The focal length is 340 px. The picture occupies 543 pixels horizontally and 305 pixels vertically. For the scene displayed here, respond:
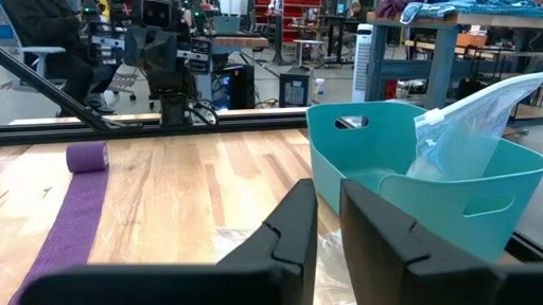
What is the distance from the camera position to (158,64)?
21.29 inches

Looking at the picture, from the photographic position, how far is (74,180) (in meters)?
0.53

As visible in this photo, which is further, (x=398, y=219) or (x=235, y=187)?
(x=235, y=187)

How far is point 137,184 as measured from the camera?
1.721ft

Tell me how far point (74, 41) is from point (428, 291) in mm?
2730

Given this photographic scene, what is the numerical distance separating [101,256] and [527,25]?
5.847ft

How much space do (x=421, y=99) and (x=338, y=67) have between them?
3.24 m

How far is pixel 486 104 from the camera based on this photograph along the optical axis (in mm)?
294

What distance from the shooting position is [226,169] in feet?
1.89

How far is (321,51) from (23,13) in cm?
354.3

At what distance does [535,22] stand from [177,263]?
5.781 feet

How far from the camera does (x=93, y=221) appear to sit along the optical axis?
0.43m

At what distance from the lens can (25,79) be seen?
636 millimetres

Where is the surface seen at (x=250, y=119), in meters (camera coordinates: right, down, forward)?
(-0.047, -0.078, 0.800)

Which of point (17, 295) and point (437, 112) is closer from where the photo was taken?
point (437, 112)

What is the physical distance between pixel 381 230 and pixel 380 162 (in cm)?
51.1

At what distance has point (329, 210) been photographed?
46.0cm

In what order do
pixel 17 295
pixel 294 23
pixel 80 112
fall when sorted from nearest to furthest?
pixel 17 295 < pixel 80 112 < pixel 294 23

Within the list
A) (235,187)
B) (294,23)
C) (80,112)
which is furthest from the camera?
(294,23)

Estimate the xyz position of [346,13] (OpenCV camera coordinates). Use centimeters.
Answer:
(104.2, -194.4, 464.7)

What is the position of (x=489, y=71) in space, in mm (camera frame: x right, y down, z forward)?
(1490, -555, 2230)

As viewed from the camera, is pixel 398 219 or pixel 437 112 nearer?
pixel 398 219

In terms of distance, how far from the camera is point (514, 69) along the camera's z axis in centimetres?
225.6
